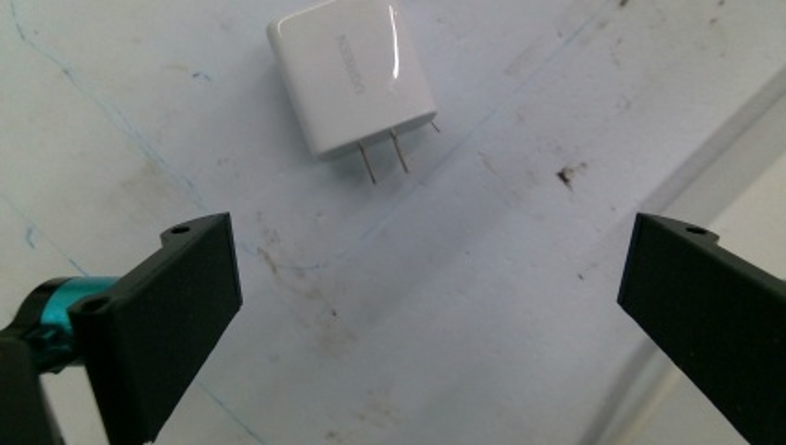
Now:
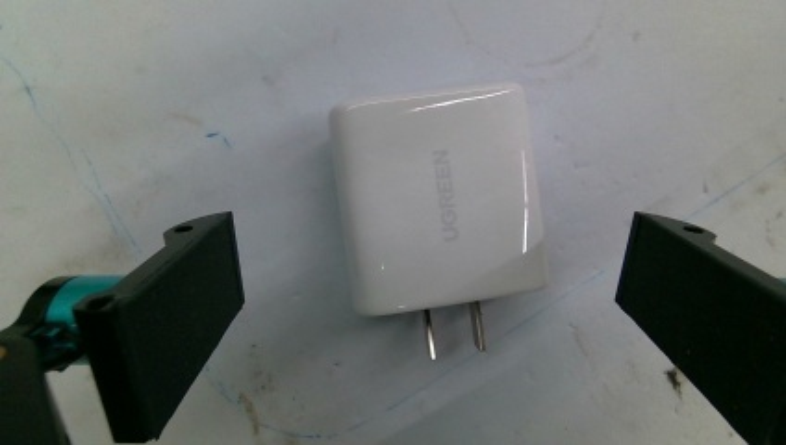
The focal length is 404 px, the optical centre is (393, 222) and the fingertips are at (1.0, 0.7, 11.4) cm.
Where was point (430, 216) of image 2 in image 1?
[344, 80]
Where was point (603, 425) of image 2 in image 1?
[518, 220]
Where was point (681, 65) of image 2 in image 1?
out of view
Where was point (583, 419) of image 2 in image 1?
[502, 219]
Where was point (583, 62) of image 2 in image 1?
out of view
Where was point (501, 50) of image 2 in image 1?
out of view
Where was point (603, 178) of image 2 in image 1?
[480, 43]
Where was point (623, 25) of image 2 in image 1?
out of view
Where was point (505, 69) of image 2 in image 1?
out of view
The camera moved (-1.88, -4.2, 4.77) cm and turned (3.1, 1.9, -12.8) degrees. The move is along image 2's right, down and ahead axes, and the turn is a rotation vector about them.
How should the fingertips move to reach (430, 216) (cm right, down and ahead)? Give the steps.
In image 1: (344, 80)
Lens distortion: small
Without the rotation = (344, 80) rotated by (-3.1, -1.9, 12.8) degrees = (361, 95)
Shift in y = 95 − 216 = -121 px
Pixels from centre = 95 − 222 = -127 px
Depth = (focal length × move down − pixels from centre × move ahead) / shift = (404 × (-4.2) − (-127) × 4.77) / (-121) = (-1696.8 − (-605.79)) / (-121) = -1091.01 / (-121) = 9.0 cm
Right of the camera = (x − centre x) × depth / focal length = (430 − 393) × 9.0 / 404 = 0.8 cm
Down from the camera = (y − centre y) × depth / focal length = (216 − 222) × 9.0 / 404 = -0.1 cm
From the fingertips = (right, down, depth) − fingertips = (0.8, -0.1, 9.0) − (1.0, 0.7, 11.4) = (-0.2, -0.8, -2.4) cm
Is that point where the fingertips would close? maybe
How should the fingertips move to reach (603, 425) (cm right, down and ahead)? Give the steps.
In image 1: (518, 220)
Lens distortion: small
Without the rotation = (518, 220) rotated by (-3.1, -1.9, 12.8) degrees = (499, 268)
Shift in y = 268 − 425 = -157 px
Pixels from centre = 268 − 222 = 46 px
Depth = (focal length × move down − pixels from centre × move ahead) / shift = (404 × (-4.2) − 46 × 4.77) / (-157) = (-1696.8 − 219.42) / (-157) = -1916.22 / (-157) = 12.2 cm
Right of the camera = (x − centre x) × depth / focal length = (603 − 393) × 12.2 / 404 = 6.3 cm
Down from the camera = (y − centre y) × depth / focal length = (425 − 222) × 12.2 / 404 = 6.1 cm
From the fingertips = (right, down, depth) − fingertips = (6.3, 6.1, 12.2) − (1.0, 0.7, 11.4) = (5.3, 5.4, 0.8) cm
Is that point where the fingertips would close? no
